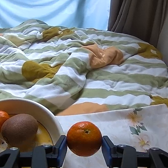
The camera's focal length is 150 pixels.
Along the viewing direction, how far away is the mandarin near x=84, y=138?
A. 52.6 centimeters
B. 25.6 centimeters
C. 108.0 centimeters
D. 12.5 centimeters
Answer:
D
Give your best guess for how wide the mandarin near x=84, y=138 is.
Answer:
3.1 centimeters
